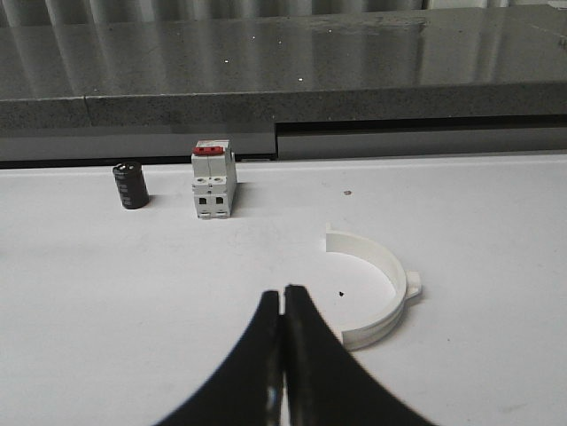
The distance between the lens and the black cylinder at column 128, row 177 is 47.4 centimetres.
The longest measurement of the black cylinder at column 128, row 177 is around 5.3 centimetres.
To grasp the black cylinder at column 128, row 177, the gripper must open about 2.8 centimetres.
